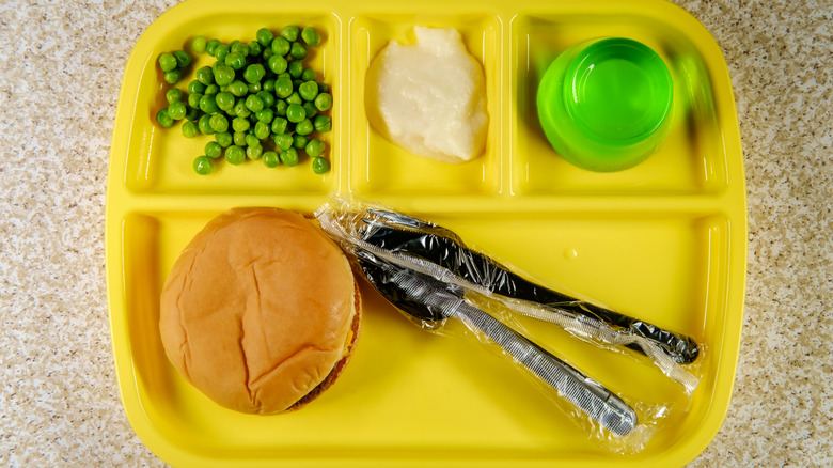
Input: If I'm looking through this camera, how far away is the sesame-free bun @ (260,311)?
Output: 345 mm
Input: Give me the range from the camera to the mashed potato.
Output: 390 mm
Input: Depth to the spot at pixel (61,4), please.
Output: 406 mm
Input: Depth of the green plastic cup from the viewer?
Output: 357 mm
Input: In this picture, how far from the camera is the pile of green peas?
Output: 381 mm
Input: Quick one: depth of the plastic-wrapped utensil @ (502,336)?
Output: 371 mm
